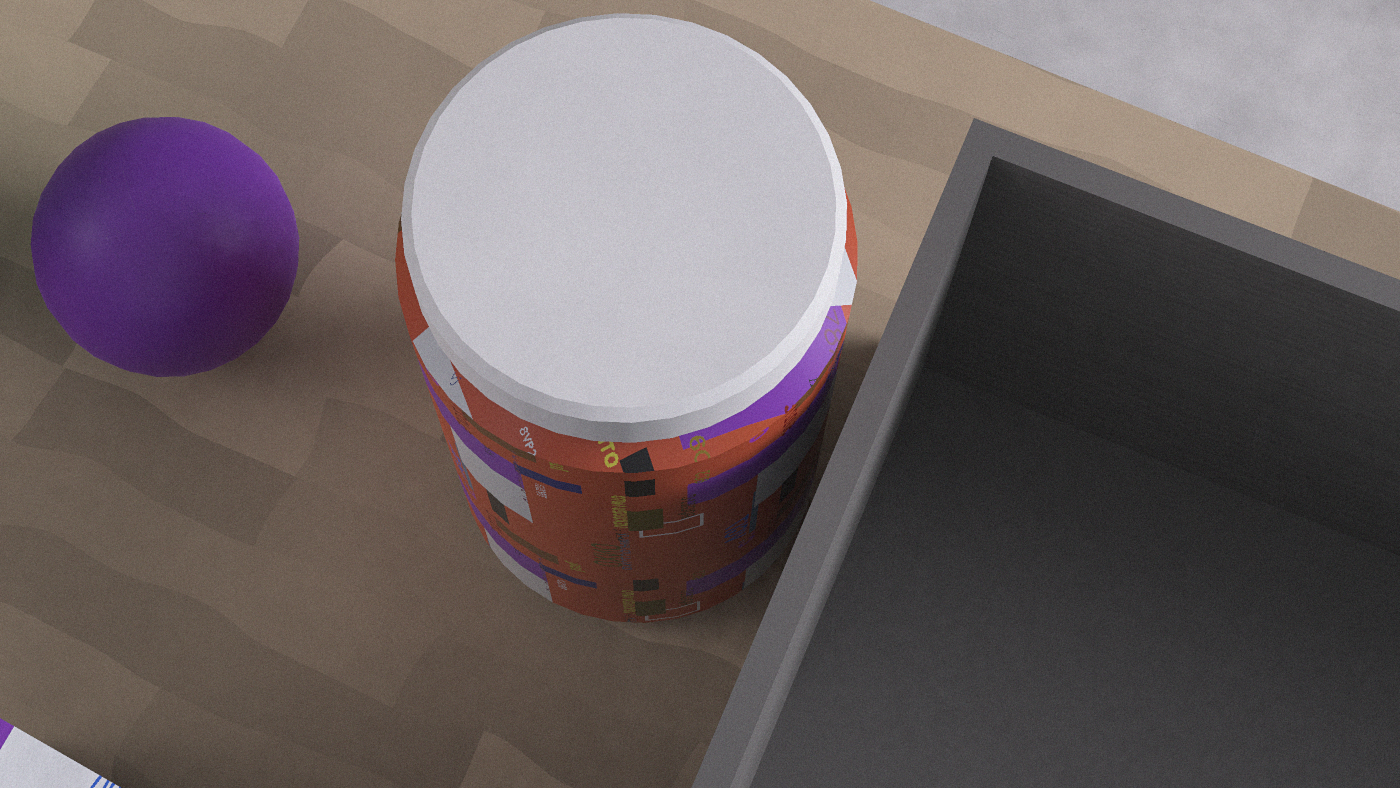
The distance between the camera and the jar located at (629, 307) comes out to 352 millimeters.
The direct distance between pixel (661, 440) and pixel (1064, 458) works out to 161 millimeters.
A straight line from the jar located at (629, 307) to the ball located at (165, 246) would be 143 millimeters long.
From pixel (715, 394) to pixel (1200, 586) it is 181 millimeters.
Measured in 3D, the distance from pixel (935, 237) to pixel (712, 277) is 51 millimeters.
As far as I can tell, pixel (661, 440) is 361 millimeters from the camera.
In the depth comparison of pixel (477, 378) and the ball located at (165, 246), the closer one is pixel (477, 378).
